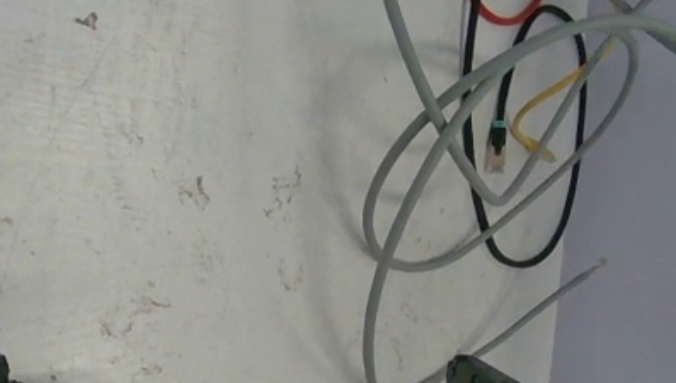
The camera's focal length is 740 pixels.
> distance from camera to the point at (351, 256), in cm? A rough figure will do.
~48 cm
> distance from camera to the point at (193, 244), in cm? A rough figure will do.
~35 cm
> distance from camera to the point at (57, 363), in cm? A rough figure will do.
~29 cm
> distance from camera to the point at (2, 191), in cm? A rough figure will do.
~27 cm
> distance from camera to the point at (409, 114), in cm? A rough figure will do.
~53 cm
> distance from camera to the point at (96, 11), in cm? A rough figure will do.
~30 cm
